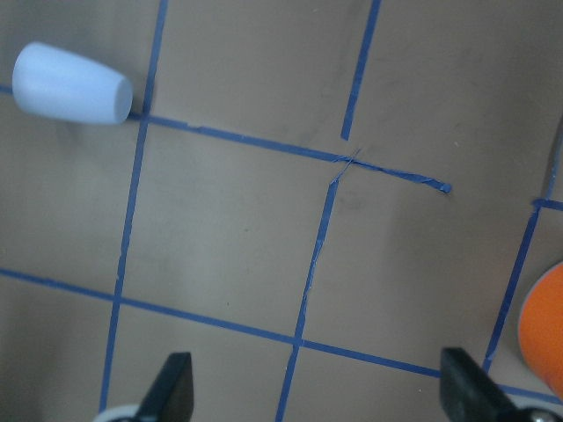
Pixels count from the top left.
> left/right distance from the fingertips to the cup at pixel x=57, y=83
In mm, please. A rough figure will do. Write numbers in words.
two hundred sixty millimetres left
> How far is the cup at pixel x=57, y=83 beyond where the jaws currently end, along the gripper axis (mm)? A rough figure will do. Write numbers in words.
two hundred ninety-nine millimetres
